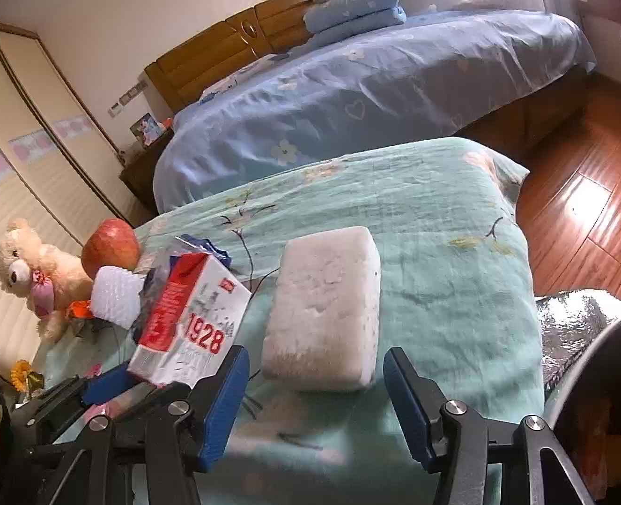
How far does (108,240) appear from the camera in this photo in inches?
11.95

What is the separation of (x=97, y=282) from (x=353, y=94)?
469 mm

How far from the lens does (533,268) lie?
570 millimetres

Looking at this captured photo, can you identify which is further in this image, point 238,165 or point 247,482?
point 238,165

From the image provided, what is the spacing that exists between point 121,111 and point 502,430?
8.603 ft

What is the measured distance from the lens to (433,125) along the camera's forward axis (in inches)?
20.17

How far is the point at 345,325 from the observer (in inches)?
4.52

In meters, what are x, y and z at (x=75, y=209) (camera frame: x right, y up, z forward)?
(-1.216, 0.253, 1.121)

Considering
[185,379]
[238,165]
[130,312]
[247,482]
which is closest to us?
[247,482]

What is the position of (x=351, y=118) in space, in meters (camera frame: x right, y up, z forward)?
(0.069, 0.231, 0.455)

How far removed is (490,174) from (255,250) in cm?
19.5

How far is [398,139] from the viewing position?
1.621 feet

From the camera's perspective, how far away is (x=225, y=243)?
0.847 ft

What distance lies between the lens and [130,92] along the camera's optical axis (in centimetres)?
172.1

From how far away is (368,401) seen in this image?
0.113 meters

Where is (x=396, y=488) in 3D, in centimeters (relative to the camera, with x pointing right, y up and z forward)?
(3.2, -8.7, 7.7)

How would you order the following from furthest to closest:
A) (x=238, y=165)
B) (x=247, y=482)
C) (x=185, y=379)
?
(x=238, y=165) > (x=185, y=379) > (x=247, y=482)

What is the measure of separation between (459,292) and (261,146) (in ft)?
1.287

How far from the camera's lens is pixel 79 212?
115.4 centimetres

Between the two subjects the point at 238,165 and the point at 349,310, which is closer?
the point at 349,310

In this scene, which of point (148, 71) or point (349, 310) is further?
point (148, 71)

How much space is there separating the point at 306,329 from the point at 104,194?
1.857 metres

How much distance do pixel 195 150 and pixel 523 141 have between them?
0.948 m
